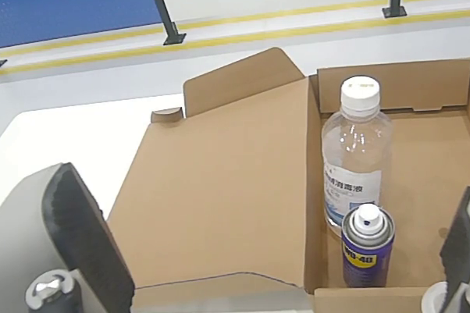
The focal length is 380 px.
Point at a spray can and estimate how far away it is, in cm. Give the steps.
Location: (368, 244)
Edges: (342, 245), (392, 245)
Size in the image = 392 − 342 = 50 px
Actual size ≈ 4.0 cm
Distance from the camera = focal length × actual size ÷ size in the image = 380 × 4.0 ÷ 50 = 30.4 cm
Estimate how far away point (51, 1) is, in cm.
245.0
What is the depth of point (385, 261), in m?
0.322
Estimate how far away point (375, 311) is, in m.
0.325
